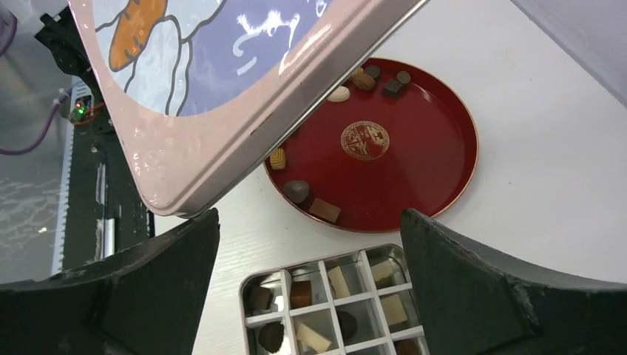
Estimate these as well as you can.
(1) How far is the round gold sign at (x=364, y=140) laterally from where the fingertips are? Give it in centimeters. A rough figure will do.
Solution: Looks like 8 centimetres right.
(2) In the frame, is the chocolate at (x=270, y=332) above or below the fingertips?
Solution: The chocolate at (x=270, y=332) appears below the fingertips in the frame.
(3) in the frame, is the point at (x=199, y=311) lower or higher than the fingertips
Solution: The point at (x=199, y=311) is lower in the frame.
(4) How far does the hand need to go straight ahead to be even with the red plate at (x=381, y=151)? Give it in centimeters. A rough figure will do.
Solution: Estimated 24 centimetres.
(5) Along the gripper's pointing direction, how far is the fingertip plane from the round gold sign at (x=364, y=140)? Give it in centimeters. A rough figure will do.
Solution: I'd say 26 centimetres.
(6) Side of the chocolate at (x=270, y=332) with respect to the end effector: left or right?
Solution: I'm going with left.
